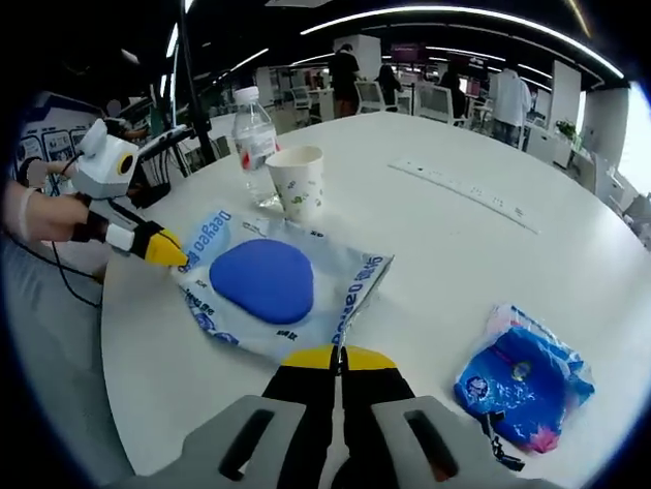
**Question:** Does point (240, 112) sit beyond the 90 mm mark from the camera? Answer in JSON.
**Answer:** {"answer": true}

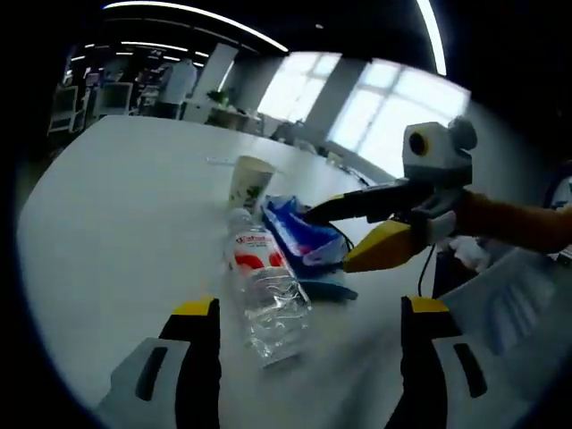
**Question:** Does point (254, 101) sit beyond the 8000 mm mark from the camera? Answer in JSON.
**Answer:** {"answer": false}

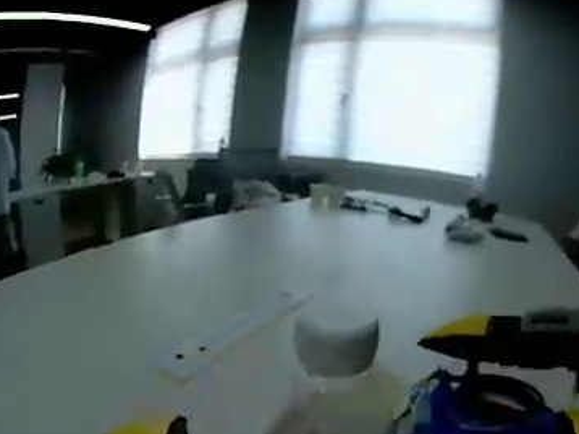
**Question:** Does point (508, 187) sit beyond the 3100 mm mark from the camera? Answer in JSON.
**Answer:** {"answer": false}

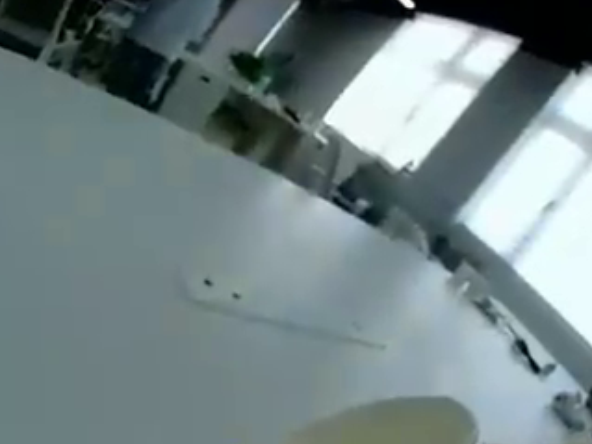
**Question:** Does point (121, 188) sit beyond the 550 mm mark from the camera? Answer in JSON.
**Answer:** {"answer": false}

